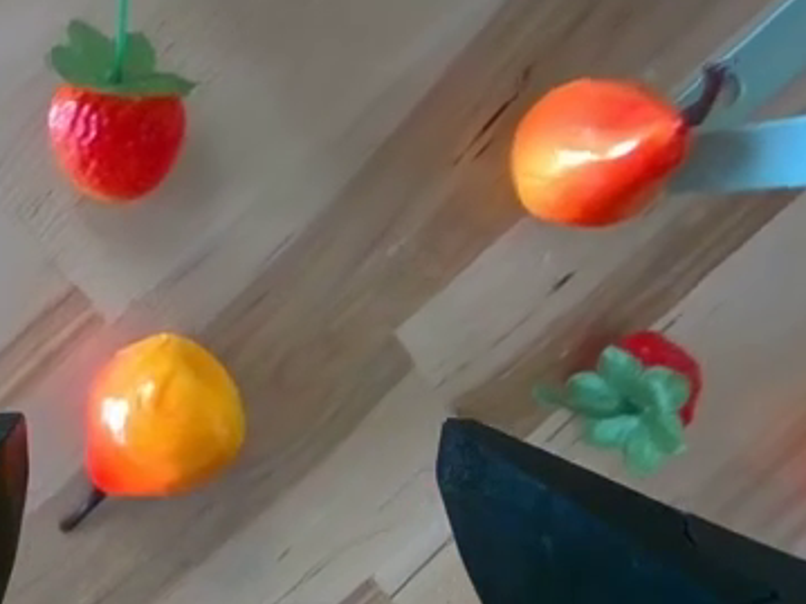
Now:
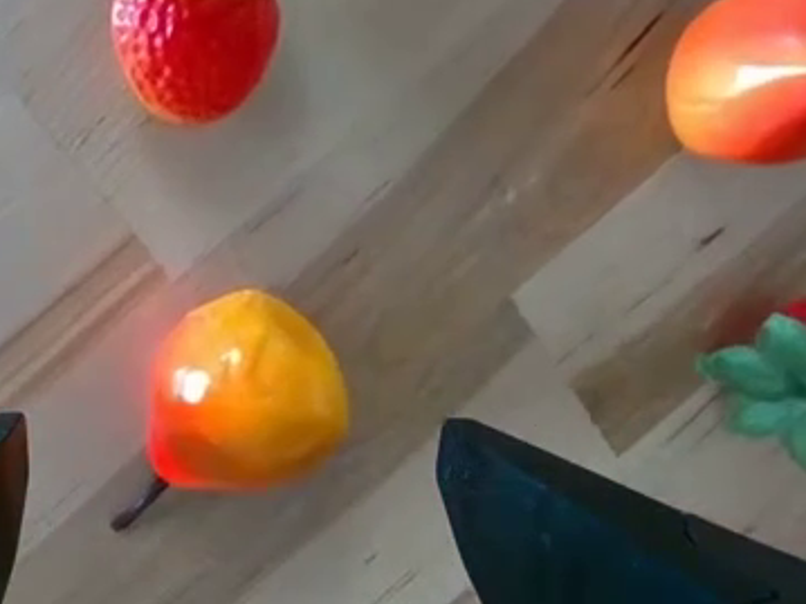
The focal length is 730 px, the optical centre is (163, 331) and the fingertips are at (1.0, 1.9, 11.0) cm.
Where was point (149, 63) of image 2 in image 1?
[79, 158]
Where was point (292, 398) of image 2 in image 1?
[194, 423]
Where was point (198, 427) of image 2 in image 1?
[121, 447]
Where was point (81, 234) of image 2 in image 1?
[33, 287]
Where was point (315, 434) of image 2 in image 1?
[211, 452]
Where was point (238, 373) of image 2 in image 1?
[149, 403]
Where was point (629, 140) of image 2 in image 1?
[490, 201]
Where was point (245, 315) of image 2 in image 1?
[159, 355]
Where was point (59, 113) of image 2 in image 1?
[14, 189]
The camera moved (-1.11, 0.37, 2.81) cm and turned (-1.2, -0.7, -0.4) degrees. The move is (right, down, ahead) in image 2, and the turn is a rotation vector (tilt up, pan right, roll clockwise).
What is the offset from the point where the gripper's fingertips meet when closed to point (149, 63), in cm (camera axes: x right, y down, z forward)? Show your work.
Same point in image 1: (79, 158)
Lens distortion: small
Without the rotation = (79, 158) rotated by (1.2, 0.7, 0.4) degrees = (89, 141)
Parallax in y = 141 - 63 = 78 px
Pixels from centre = 141 - 331 = -190 px
Depth = (focal length · move down - pixels from centre · move ahead) / parallax = (730 · 0.37 - (-190) · 2.81) / 78 = (270.1 - (-533.9)) / 78 = 804 / 78 = 10.3 cm
Right of the camera = (x - centre x) · depth / focal length = (149 - 163) · 10.3 / 730 = -0.2 cm
Down from the camera = (y - centre y) · depth / focal length = (63 - 331) · 10.3 / 730 = -3.8 cm
Offset = (right, down, depth) - fingertips = (-0.2, -3.8, 10.3) - (1.0, 1.9, 11.0) = (-1.2, -5.7, -0.7) cm
Is that point where the fingertips would close? no
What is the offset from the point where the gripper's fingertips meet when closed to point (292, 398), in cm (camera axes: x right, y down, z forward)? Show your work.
Same point in image 1: (194, 423)
Lens distortion: small
Without the rotation = (194, 423) rotated by (1.2, 0.7, 0.4) degrees = (202, 408)
Parallax in x = 202 - 292 = -90 px
Pixels from centre = 202 - 163 = 39 px
Depth = (focal length · move right - pixels from centre · move ahead) / parallax = (730 · (-1.11) - 39 · 2.81) / (-90) = (-810.3 - 109.59) / (-90) = -919.89 / (-90) = 10.2 cm
Right of the camera = (x - centre x) · depth / focal length = (292 - 163) · 10.2 / 730 = 1.8 cm
Down from the camera = (y - centre y) · depth / focal length = (398 - 331) · 10.2 / 730 = 0.9 cm
Offset = (right, down, depth) - fingertips = (1.8, 0.9, 10.2) - (1.0, 1.9, 11.0) = (0.8, -1.0, -0.8) cm
Is that point where the fingertips would close? maybe
